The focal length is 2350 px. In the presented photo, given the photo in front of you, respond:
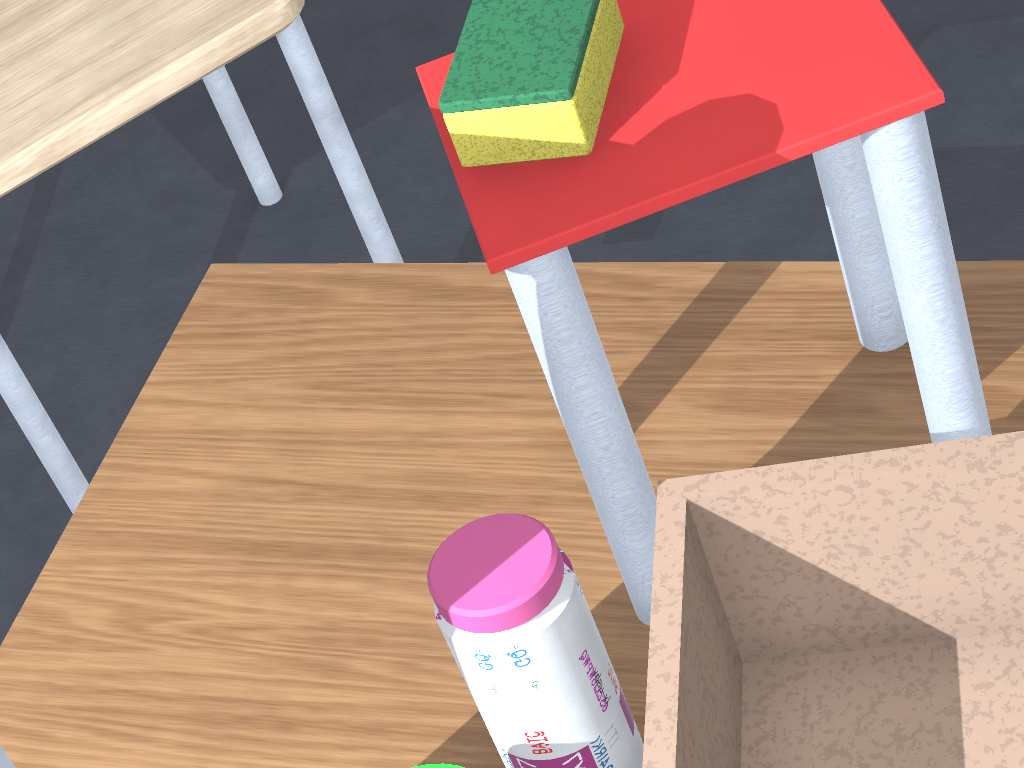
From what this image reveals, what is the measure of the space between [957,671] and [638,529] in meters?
0.160

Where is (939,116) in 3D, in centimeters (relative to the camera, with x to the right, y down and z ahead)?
(45.0, -28.1, 247.2)

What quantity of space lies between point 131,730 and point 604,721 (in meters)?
0.285

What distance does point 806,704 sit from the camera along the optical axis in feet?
3.568

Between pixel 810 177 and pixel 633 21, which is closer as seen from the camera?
pixel 633 21

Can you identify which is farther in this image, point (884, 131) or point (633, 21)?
point (633, 21)

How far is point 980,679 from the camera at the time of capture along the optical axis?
3.510 ft

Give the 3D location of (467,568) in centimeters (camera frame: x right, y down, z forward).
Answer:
(-1.9, 7.9, 100.1)

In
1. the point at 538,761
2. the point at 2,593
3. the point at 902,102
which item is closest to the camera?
the point at 902,102

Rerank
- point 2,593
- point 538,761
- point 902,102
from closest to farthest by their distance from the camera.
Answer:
point 902,102 < point 538,761 < point 2,593

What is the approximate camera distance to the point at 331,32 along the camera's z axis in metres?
2.923

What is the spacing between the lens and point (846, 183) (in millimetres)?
1165

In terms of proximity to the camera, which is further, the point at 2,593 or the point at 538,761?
the point at 2,593

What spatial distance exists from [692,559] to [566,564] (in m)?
0.059

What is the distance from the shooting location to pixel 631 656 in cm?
114.2

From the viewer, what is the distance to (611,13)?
1.054m

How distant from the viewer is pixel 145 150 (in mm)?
2852

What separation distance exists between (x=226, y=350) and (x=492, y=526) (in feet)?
1.399

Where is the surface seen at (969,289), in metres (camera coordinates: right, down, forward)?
(0.245, -0.051, 1.258)

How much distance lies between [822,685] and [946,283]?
0.196 m

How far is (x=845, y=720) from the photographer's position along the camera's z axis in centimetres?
107.5

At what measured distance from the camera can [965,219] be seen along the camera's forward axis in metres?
2.346
